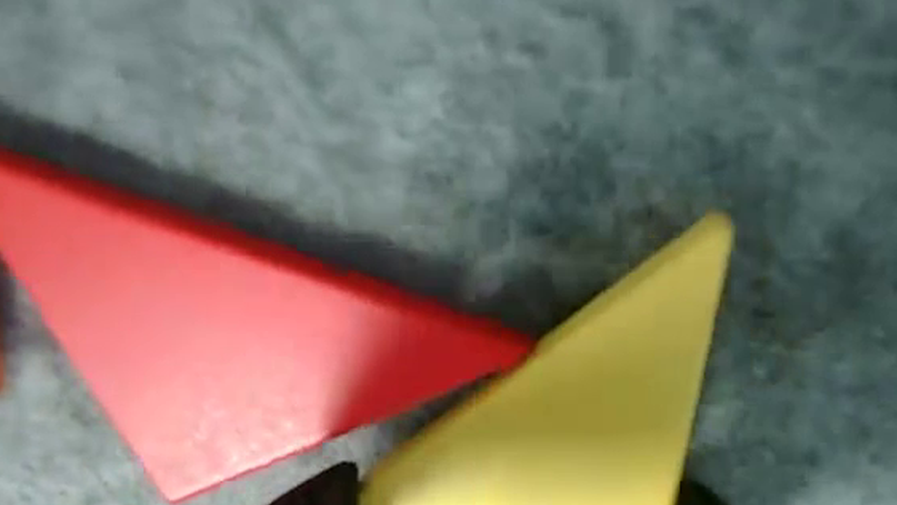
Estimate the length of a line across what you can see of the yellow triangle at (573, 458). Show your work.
Actual span ≈ 3.7 cm
Edges: (429, 427), (677, 481)
Span in pixels = √((677 - 429)² + (481 - 427)²) = 254 px
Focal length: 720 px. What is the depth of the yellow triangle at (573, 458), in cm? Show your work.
Distance from the camera = focal length · actual span / span in pixels = 720 · 3.7 / 254 = 10.5 cm
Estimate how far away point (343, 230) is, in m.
0.112
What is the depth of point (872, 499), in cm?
11.3
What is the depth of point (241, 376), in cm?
11.4
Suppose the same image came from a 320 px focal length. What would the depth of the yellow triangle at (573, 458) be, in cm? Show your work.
Distance from the camera = focal length · actual span / span in pixels = 320 · 3.7 / 254 = 4.7 cm
